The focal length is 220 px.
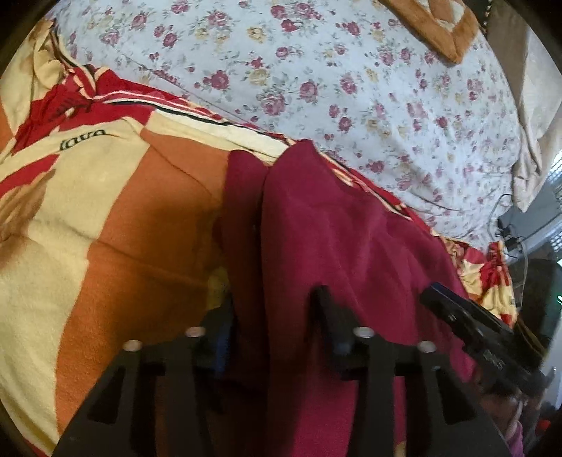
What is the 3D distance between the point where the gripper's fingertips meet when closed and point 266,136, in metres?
0.19

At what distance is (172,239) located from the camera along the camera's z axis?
120 mm

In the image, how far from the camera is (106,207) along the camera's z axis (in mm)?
105

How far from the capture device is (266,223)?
110 mm

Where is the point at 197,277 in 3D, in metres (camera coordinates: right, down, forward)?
(-0.048, 0.024, 0.116)

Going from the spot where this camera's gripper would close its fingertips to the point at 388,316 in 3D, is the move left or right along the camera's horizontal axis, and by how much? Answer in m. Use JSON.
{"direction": "right", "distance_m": 0.068}

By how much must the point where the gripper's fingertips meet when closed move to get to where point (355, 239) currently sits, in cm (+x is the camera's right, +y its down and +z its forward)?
(5.1, -3.2, 1.2)

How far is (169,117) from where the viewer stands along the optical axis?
189 millimetres

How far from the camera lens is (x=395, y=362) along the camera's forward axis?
5.7 cm

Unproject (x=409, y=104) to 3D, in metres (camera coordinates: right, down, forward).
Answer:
(0.217, -0.221, 0.268)

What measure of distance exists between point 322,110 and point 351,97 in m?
0.05

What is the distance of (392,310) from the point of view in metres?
0.12

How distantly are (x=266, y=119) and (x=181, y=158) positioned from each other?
0.13 m

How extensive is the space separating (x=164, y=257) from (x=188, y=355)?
0.223 feet

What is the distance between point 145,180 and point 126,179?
0.051ft

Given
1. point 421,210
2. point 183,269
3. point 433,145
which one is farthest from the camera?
point 421,210

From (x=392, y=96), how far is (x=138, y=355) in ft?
1.31

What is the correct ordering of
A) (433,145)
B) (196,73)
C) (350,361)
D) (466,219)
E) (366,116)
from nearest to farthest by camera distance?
(350,361) < (196,73) < (366,116) < (433,145) < (466,219)

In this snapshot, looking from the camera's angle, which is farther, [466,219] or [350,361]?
[466,219]

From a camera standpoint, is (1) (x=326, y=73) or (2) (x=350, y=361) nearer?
(2) (x=350, y=361)

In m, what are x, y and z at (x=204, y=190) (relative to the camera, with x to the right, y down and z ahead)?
(-0.058, -0.034, 0.155)

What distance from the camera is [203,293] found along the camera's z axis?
4.43 inches

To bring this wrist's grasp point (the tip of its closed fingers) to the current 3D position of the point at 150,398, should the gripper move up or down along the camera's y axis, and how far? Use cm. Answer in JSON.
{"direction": "down", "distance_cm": 2.0}

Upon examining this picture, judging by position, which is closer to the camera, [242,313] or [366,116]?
[242,313]

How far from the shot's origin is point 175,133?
183mm

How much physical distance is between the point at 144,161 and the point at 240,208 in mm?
101

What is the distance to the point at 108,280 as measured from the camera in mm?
86
